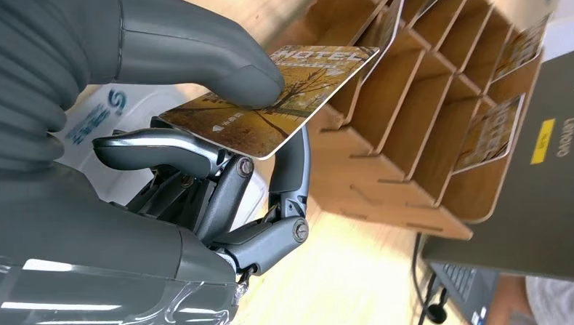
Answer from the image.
<question>What's the additional depth of the surface at (423, 271) compared with the surface at (303, 264)? Answer in a sentence.</question>
<answer>The range offset of the surface at (423, 271) beyond the surface at (303, 264) is 140 mm.</answer>
<question>What's the additional depth of the surface at (528, 123) compared with the surface at (375, 304)? Answer in a sentence.</question>
<answer>The range offset of the surface at (528, 123) beyond the surface at (375, 304) is 62 mm.</answer>
<question>Estimate how far the surface at (564, 189) lies from the surface at (423, 271) in the physical scene. Answer in a sentence.</question>
<answer>distance from the surface at (423, 271) to the surface at (564, 189) is roughly 183 mm</answer>
<question>how far away is the surface at (564, 189) from the camera in this shot
Answer in a sentence.</question>
<answer>The z-distance from the camera to the surface at (564, 189) is 318 mm.</answer>
<question>How far does the camera sit from the surface at (475, 243)? Answer in a sentence.</question>
<answer>The surface at (475, 243) has a depth from the camera of 349 mm.</answer>
